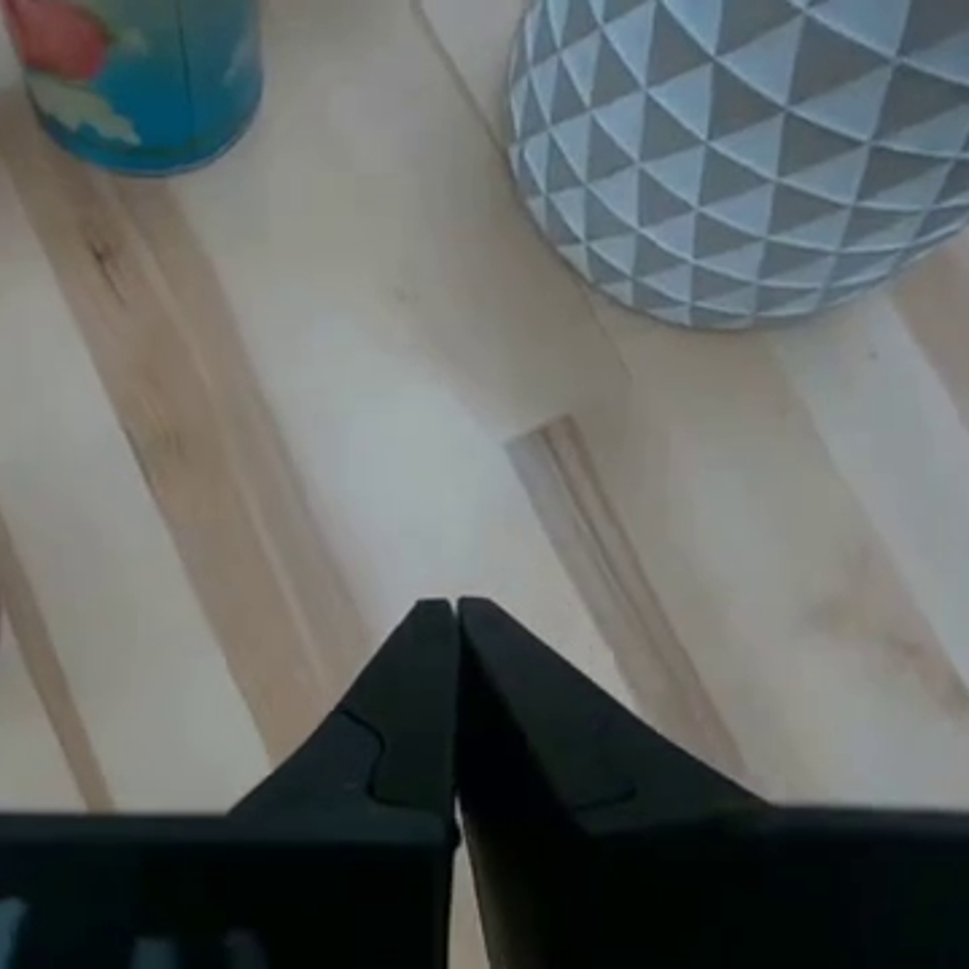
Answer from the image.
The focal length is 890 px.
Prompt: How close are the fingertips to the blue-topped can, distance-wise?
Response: 0.168 m, roughly.

